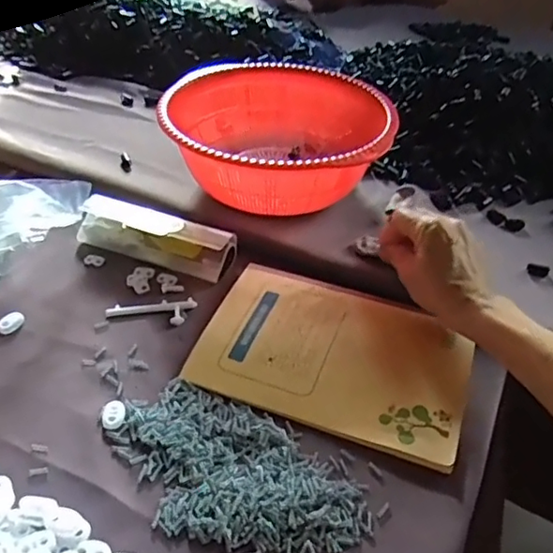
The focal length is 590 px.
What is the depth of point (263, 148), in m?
0.572
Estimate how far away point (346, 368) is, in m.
0.460
